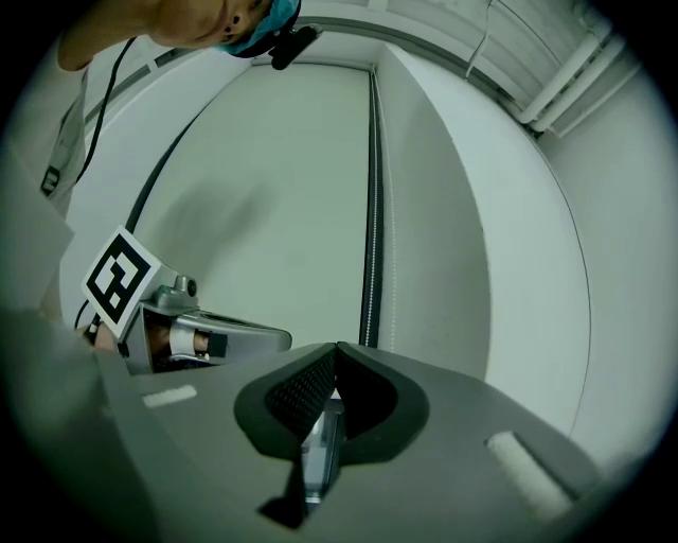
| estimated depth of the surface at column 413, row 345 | 7.4 in |
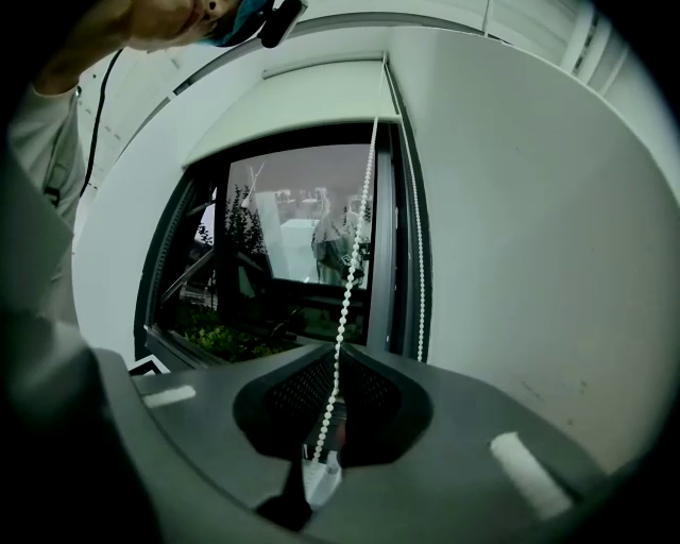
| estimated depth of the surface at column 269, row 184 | 21.5 in |
